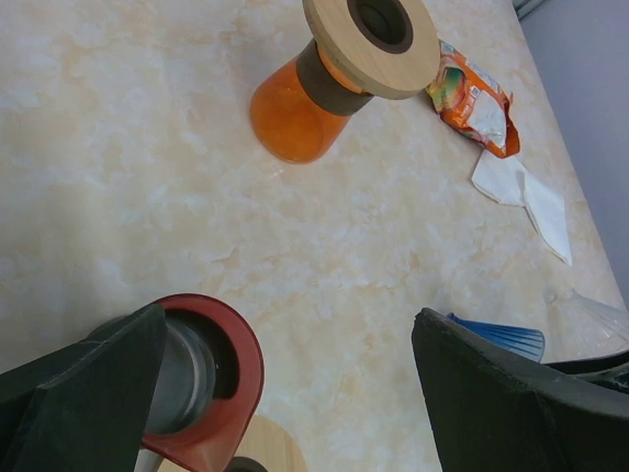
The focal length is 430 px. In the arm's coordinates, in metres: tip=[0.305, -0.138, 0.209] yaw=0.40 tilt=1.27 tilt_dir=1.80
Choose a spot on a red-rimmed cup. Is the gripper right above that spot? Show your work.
Red-rimmed cup: at (203, 449)
Where the gripper would land: (160, 372)
Error right in the image: about 0.000 m
Error up in the image: about -0.046 m
Image right, in the arm's axes = (cos(yaw), sin(yaw)) = (cos(0.40), sin(0.40)) = (0.921, 0.389)
Image up, in the arm's axes = (-sin(yaw), cos(yaw)) = (-0.389, 0.921)
Move = error right * image right + error up * image up = 0.000 * (0.921, 0.389) + (-0.046) * (-0.389, 0.921) = (0.018, -0.042) m
Target = tip + move = (0.305, -0.138) + (0.018, -0.042) = (0.323, -0.180) m
Distance to move = sqrt(0.018^2 + (-0.042)^2) = 0.046 m
Lined up (within 0.02 m)? 0.046 >= 0.02, so no
